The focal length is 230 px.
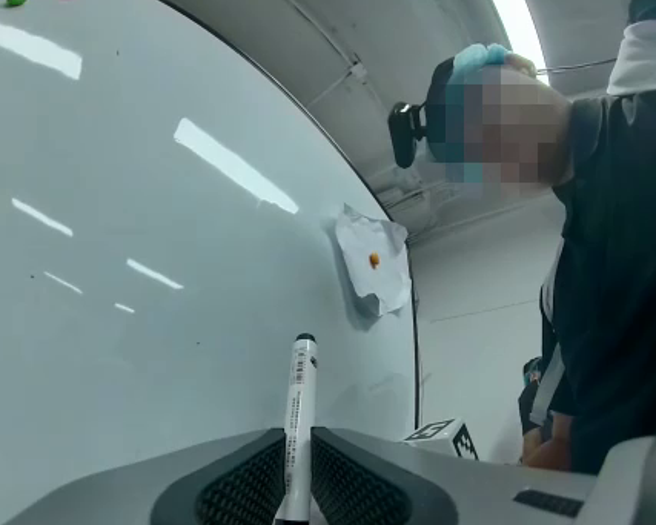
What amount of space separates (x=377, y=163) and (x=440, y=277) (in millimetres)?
1163

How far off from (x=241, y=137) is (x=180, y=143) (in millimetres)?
102

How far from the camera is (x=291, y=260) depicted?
286 mm

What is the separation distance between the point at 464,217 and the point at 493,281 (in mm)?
762

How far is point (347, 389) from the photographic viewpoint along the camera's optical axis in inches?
11.39

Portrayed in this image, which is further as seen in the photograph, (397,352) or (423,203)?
(423,203)

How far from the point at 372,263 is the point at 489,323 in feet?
5.587

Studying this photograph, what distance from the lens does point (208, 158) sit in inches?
9.28

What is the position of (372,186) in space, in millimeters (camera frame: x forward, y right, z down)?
(2131, 406, -693)

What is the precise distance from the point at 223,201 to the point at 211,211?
0.022m

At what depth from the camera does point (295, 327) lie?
0.825ft

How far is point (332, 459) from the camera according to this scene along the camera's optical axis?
0.076 m

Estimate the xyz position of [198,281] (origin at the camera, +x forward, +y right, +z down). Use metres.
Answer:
(0.179, -0.109, 0.013)

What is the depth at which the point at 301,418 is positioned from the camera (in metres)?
0.098

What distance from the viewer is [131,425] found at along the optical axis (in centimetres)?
9.3

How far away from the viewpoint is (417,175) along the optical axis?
1993 mm

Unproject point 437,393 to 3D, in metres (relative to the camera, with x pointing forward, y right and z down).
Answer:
(1.550, 0.879, 0.972)

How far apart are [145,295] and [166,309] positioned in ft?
0.064

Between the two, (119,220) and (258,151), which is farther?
(258,151)

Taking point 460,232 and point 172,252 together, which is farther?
point 460,232

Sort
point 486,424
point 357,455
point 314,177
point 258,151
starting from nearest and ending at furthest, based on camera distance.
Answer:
point 357,455 → point 258,151 → point 314,177 → point 486,424

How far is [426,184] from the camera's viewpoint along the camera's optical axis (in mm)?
2051

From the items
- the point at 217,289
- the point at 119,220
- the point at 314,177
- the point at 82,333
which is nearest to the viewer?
the point at 82,333
